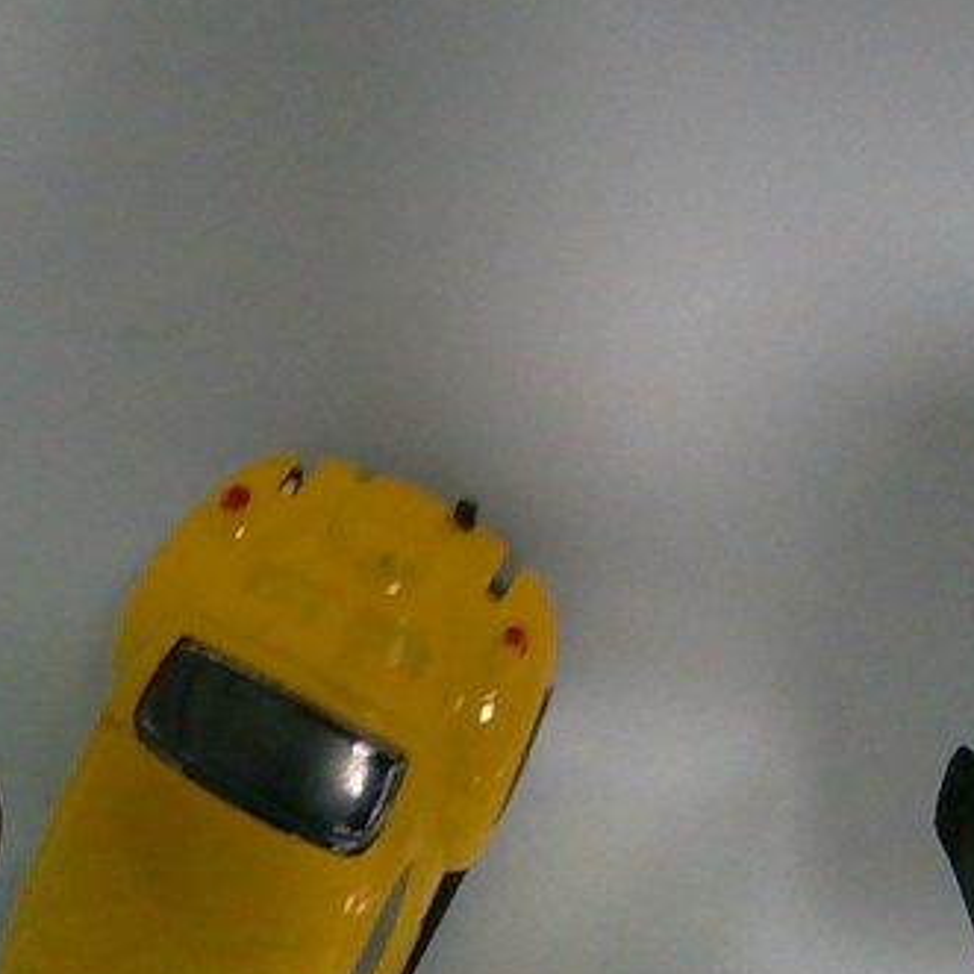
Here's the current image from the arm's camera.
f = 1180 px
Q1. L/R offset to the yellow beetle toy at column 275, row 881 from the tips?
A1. My estimate is 1.5 centimeters to the left.

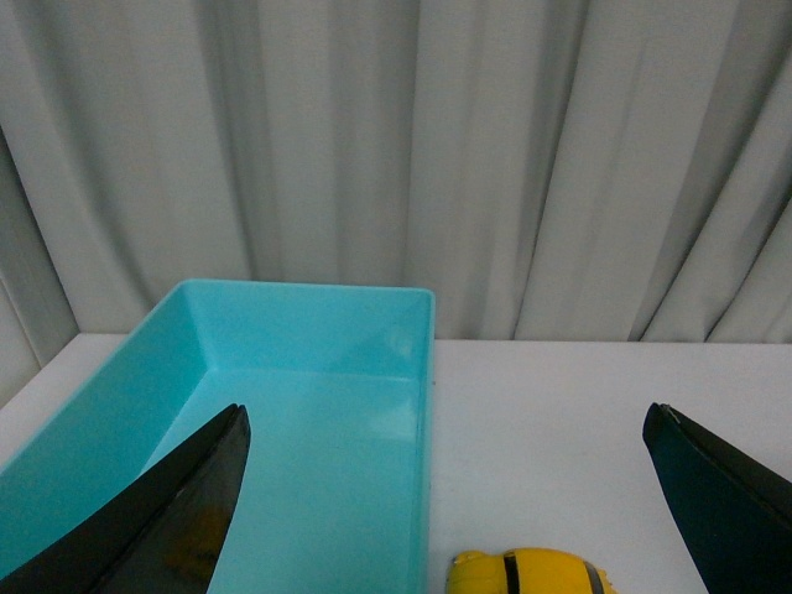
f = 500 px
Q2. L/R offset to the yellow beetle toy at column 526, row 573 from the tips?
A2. My estimate is 6.7 centimeters to the right.

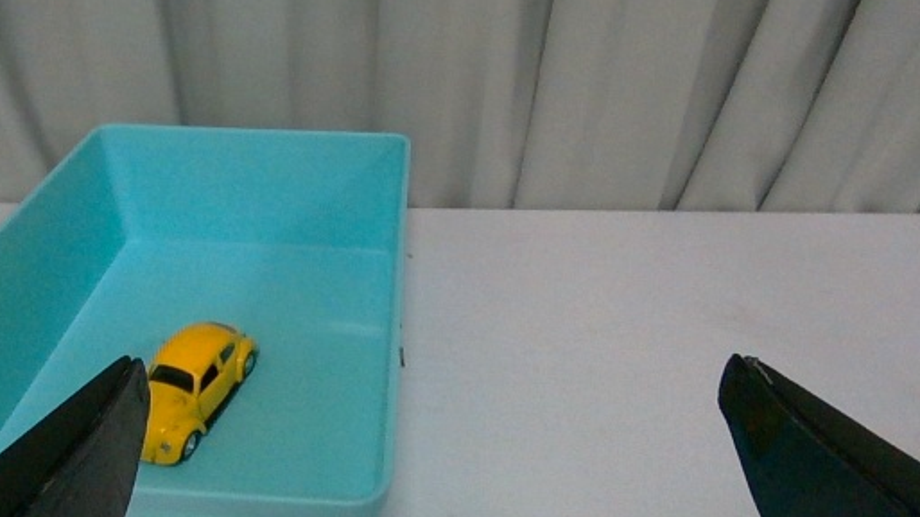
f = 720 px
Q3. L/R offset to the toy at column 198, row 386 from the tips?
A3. My estimate is 9.5 centimeters to the left.

